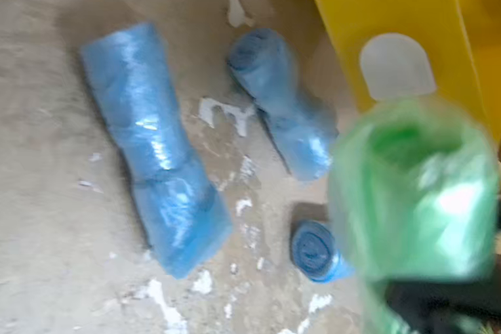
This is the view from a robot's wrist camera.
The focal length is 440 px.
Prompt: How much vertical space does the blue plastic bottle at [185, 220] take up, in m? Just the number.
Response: 0.037

